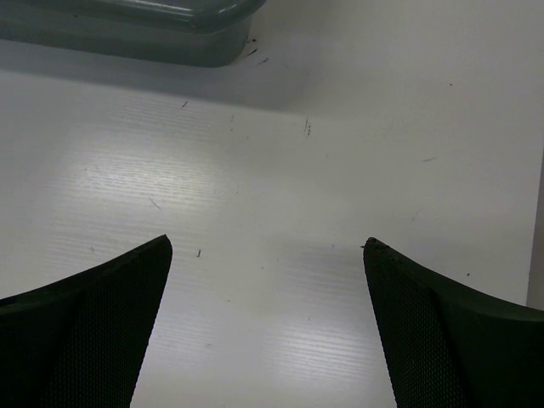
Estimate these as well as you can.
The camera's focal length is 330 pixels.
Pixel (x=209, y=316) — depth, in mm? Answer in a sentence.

The distance from the camera to pixel (x=209, y=316) is 313 millimeters.

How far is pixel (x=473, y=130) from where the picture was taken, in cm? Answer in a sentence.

Pixel (x=473, y=130) appears at a camera distance of 32.1 centimeters.

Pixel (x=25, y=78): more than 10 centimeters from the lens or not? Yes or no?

Yes

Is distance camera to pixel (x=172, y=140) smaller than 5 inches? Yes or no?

No

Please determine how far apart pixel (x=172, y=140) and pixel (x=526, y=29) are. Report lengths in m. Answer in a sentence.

The distance of pixel (x=172, y=140) from pixel (x=526, y=29) is about 0.359 meters.

